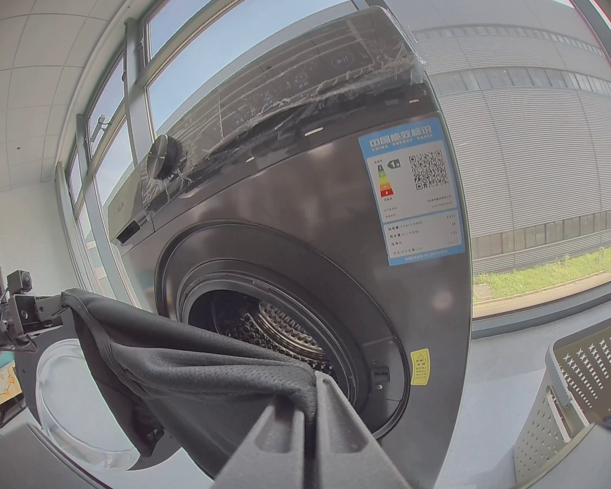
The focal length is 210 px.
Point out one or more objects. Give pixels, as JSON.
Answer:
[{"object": "laundry basket", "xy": [603, 381]}, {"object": "black garment", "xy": [186, 365]}]

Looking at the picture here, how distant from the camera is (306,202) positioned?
180 millimetres

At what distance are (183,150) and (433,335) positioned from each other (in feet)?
1.104

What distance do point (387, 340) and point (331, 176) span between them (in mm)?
168

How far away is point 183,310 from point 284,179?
0.927ft

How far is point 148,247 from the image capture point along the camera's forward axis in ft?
0.966

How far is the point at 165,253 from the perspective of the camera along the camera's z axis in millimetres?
282

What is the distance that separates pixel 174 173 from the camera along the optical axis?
0.221 m

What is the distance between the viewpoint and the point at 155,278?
310mm

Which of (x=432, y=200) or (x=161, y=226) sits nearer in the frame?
(x=432, y=200)

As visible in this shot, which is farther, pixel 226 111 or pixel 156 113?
pixel 156 113

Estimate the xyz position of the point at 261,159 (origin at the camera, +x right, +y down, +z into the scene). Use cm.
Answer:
(-4.0, -7.9, 18.2)

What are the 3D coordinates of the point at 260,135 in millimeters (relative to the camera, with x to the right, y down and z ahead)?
(-40, -99, 173)

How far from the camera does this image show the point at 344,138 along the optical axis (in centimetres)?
15.4

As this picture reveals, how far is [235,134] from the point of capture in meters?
0.178

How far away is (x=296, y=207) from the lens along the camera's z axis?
0.185 m

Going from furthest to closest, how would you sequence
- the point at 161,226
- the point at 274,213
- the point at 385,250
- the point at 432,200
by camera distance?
the point at 161,226 > the point at 274,213 > the point at 385,250 > the point at 432,200

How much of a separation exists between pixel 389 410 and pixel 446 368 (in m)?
0.109
